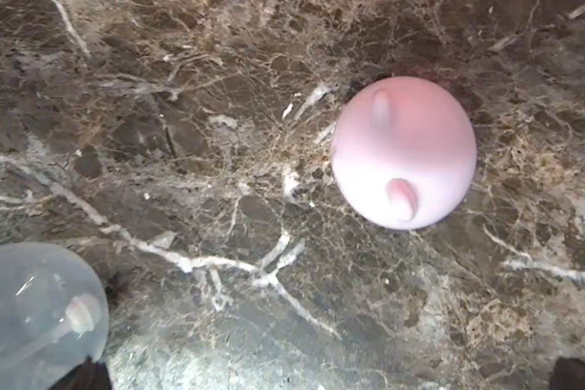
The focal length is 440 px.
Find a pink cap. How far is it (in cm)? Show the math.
Location: (404, 150)
Edges: (330, 153), (476, 153)
Span in the image = 476 − 330 = 146 px
True span ≈ 6.2 cm
Depth = focal length × true span ÷ span in the image = 440 × 6.2 ÷ 146 = 18.7 cm
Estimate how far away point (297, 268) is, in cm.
23.0
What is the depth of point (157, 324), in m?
0.238
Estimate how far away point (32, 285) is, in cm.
24.7
